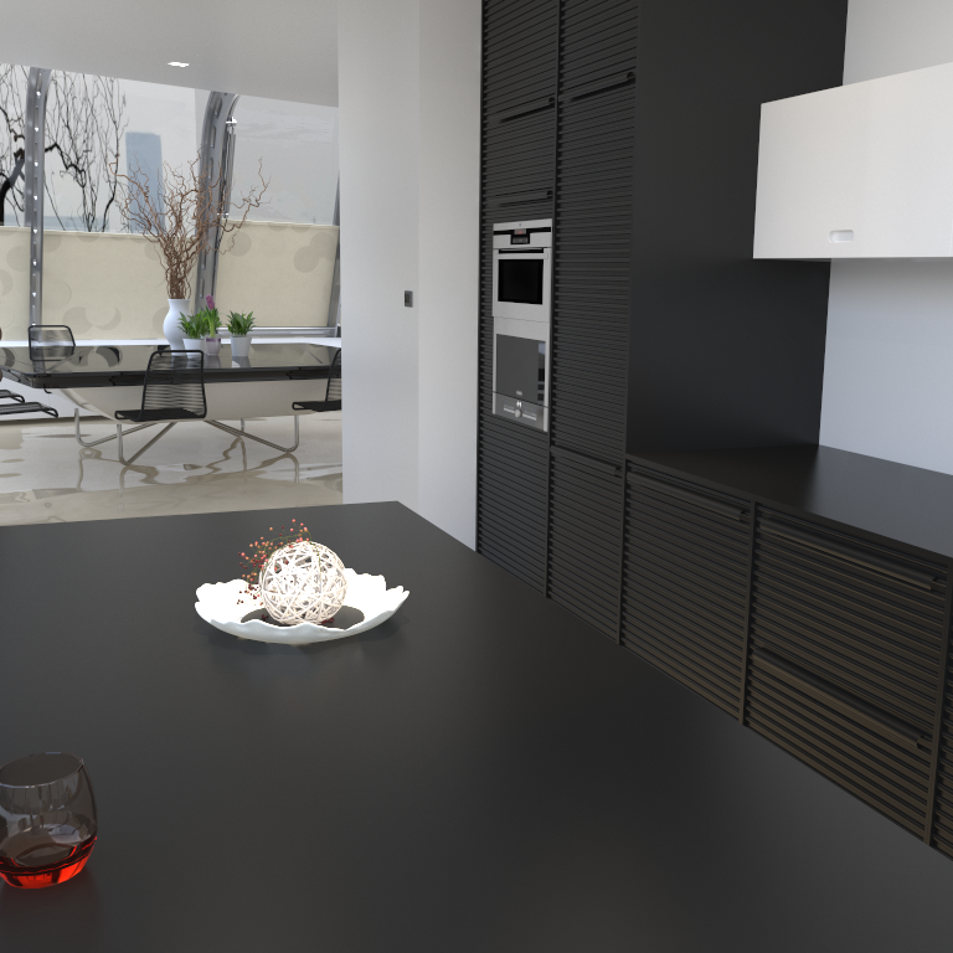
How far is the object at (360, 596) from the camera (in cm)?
183.7
